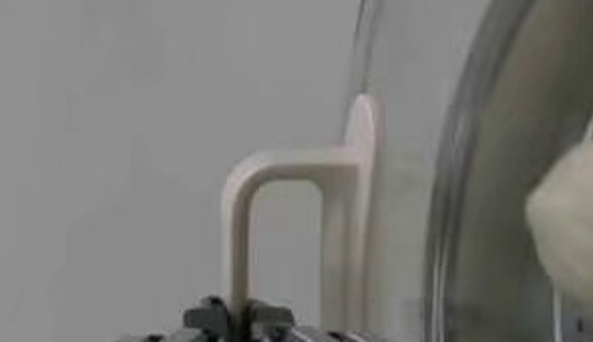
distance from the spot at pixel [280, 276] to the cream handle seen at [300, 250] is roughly 2.9 cm
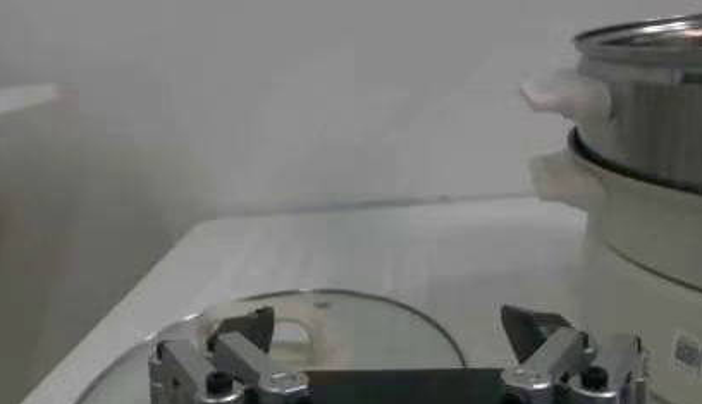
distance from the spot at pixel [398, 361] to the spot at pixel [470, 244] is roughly 21.9 cm
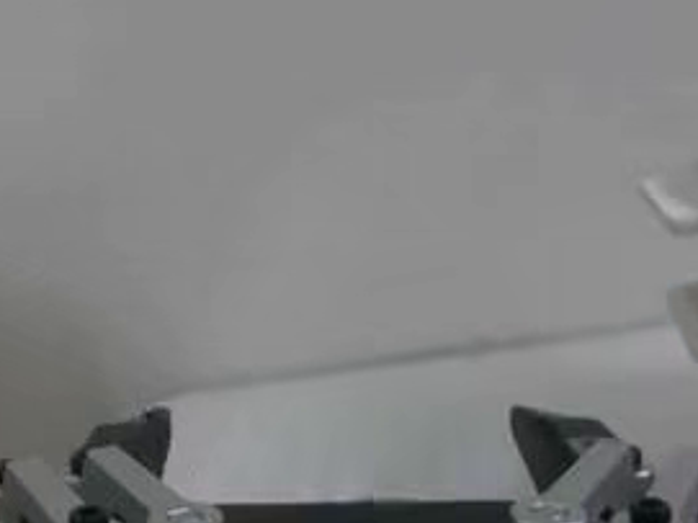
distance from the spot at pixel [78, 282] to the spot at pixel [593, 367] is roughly 46.0 cm
